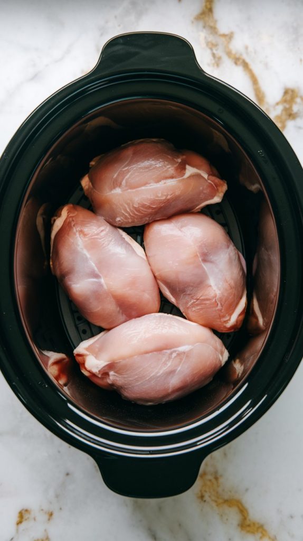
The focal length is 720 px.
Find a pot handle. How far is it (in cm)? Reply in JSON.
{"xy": [148, 54], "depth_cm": 61.7}
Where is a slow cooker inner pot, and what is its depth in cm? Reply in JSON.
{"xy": [66, 318], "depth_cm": 74.2}
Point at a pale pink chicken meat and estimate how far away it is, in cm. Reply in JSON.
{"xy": [153, 358], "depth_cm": 68.1}
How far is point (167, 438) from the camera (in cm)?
62.5
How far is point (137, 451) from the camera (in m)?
0.62
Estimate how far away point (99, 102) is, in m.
0.63
